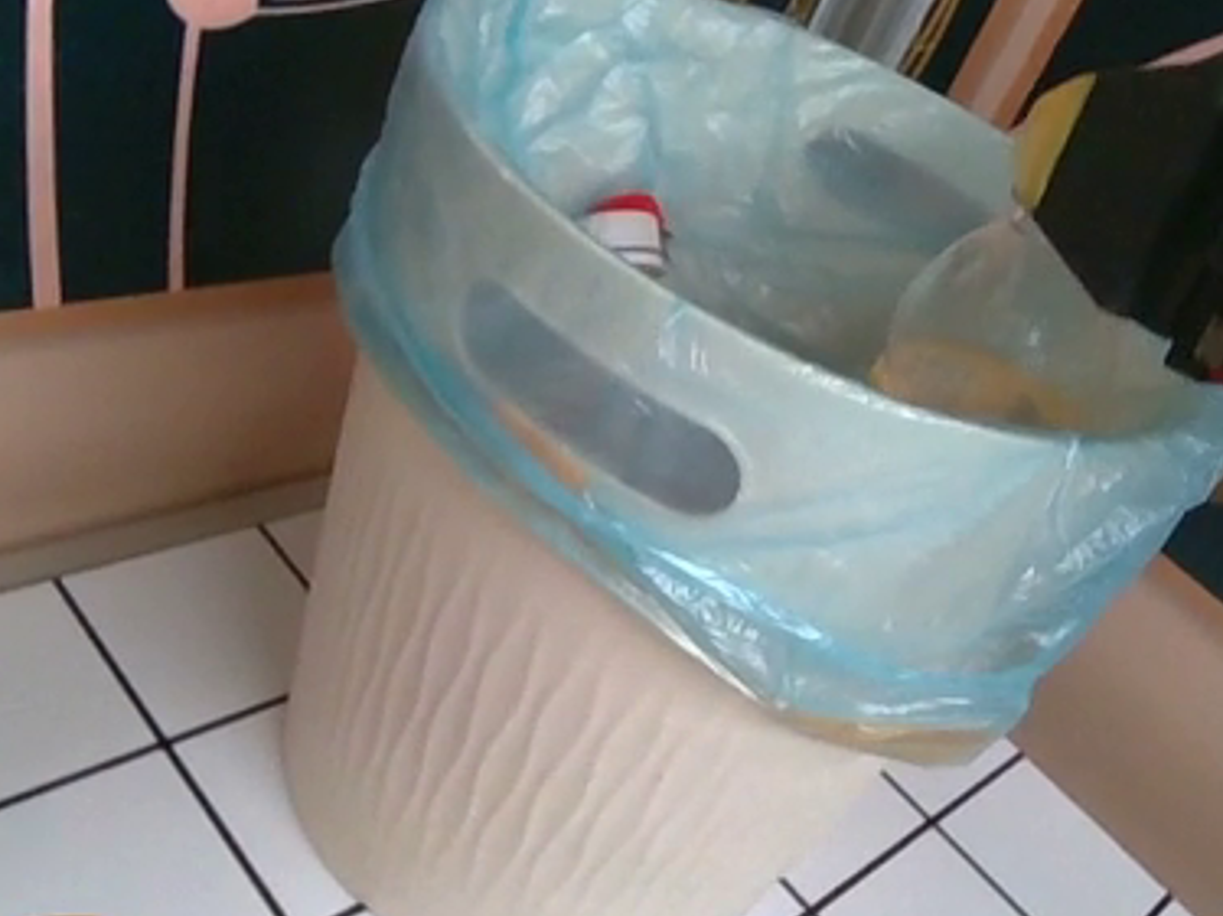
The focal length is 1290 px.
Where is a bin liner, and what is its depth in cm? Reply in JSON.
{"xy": [878, 559], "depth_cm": 32.9}
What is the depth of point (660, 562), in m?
0.334
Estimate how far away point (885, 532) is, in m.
0.325
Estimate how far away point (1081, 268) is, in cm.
30.1
